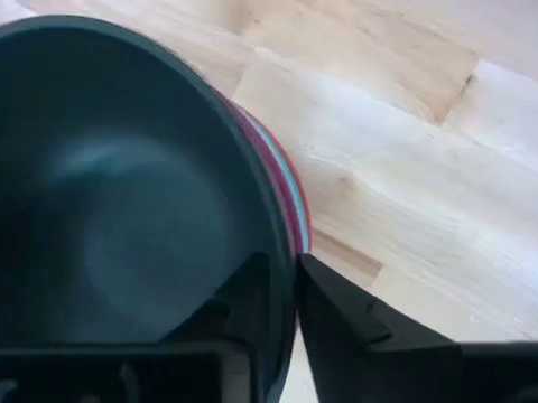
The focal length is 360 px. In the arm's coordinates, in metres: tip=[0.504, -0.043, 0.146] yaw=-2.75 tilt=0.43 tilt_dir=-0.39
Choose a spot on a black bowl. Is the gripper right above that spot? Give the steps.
Black bowl: at (82, 207)
Going straight down, the gripper lands at: (328, 225)
Error right in the picture ≈ -0.098 m
Error up in the picture ≈ 0.015 m
Picture right, in the arm's axes = (cos(yaw), sin(yaw)) = (cos(-2.75), sin(-2.75)) = (-0.924, -0.382)
Picture up, in the arm's axes = (-sin(yaw), cos(yaw)) = (0.382, -0.924)
Move = error right * picture right + error up * picture up = -0.098 * (-0.924, -0.382) + 0.015 * (0.382, -0.924) = (0.096, 0.024) m
New position = tip + move = (0.504, -0.043) + (0.096, 0.024) = (0.600, -0.019) m
Distance to move = sqrt(0.096^2 + 0.024^2) = 0.099 m
Lined up (within 0.02 m)? 0.099 >= 0.02, so no
